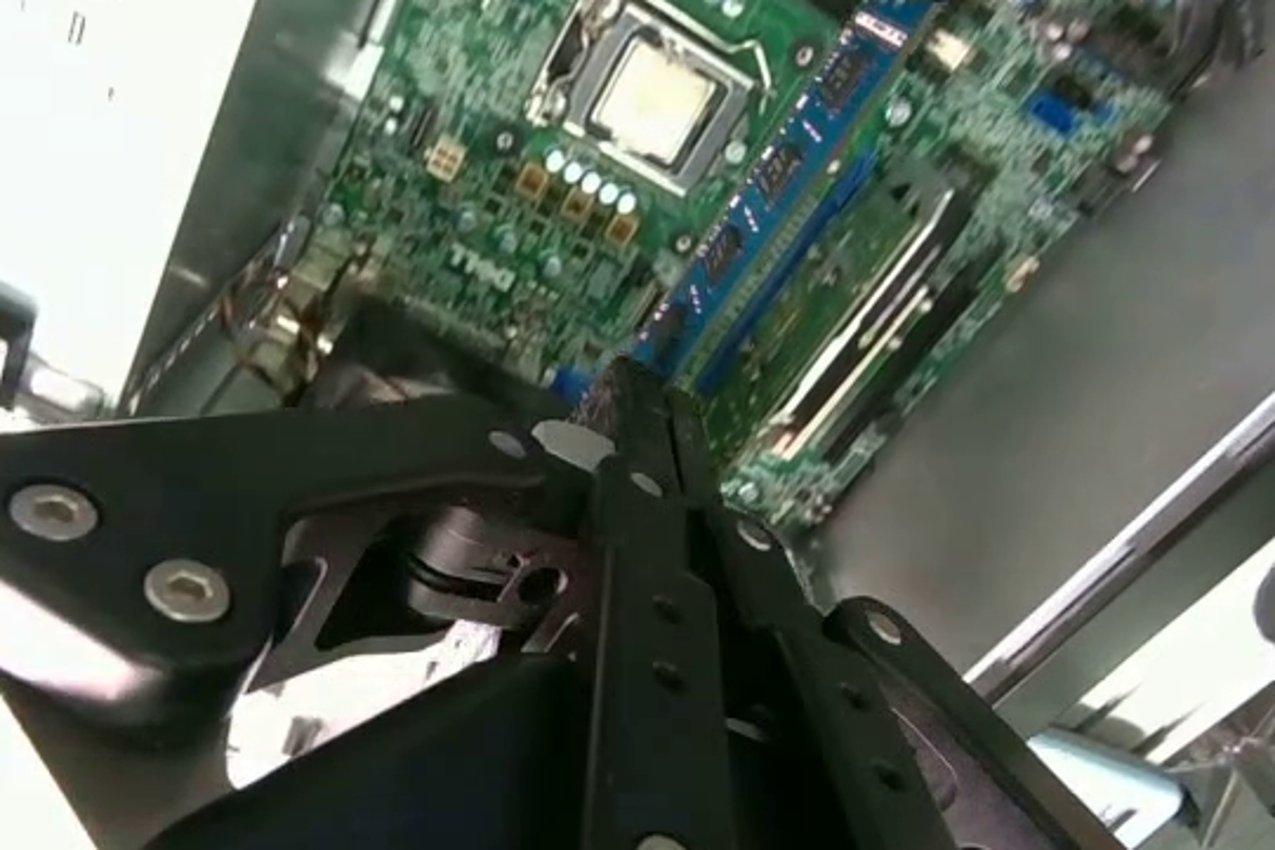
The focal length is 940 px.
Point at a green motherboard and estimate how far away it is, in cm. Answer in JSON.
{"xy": [580, 97], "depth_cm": 31.7}
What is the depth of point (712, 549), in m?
0.127
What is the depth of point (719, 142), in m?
0.324
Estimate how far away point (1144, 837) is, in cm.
50.8
